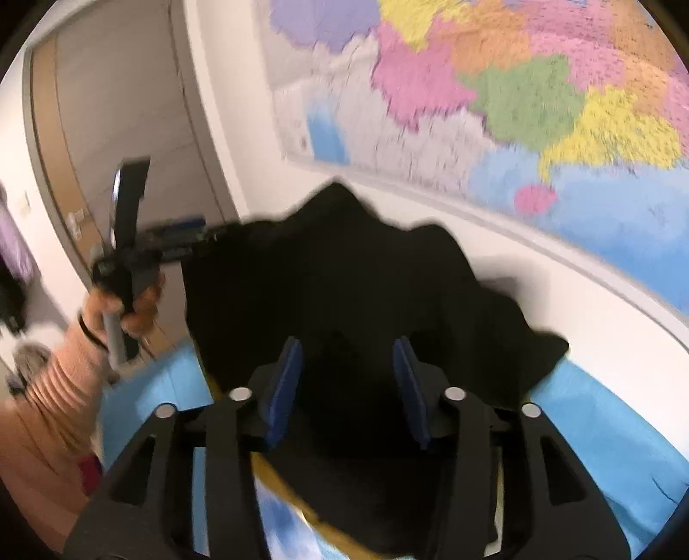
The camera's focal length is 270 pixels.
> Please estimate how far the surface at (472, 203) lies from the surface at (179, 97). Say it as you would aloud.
one hundred twenty-eight centimetres
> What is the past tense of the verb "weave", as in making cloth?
Wove
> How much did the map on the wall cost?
The photo can't show what the map cost, so I can't tell.
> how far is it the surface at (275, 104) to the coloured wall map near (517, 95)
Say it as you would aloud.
forty-five centimetres
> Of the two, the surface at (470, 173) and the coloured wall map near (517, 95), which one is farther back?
the surface at (470, 173)
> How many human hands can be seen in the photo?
One human hand can be seen.
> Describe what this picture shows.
A piece of black fabric is spread out in front of a gripper, with a person's hand holding a device on the left, a blue surface below and a colourful map on the wall behind.
